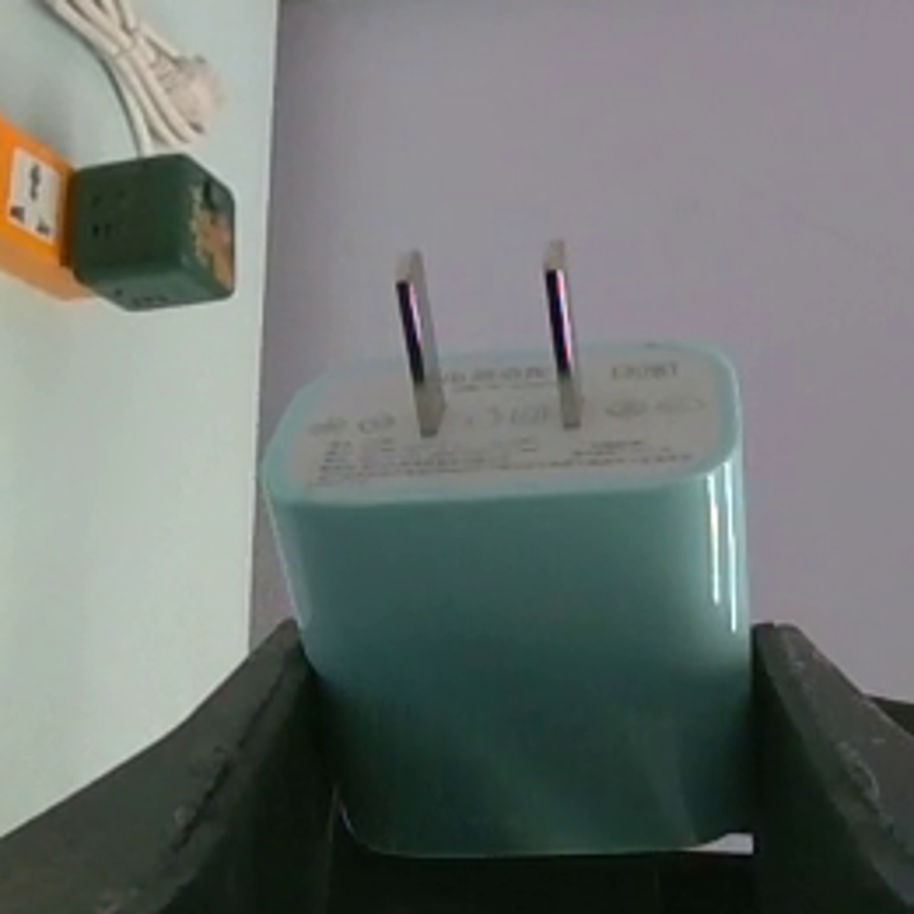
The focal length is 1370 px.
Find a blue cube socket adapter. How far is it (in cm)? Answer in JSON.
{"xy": [506, 530], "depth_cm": 11.6}
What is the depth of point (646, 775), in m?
0.129
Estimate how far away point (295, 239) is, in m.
0.929
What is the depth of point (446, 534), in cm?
11.7
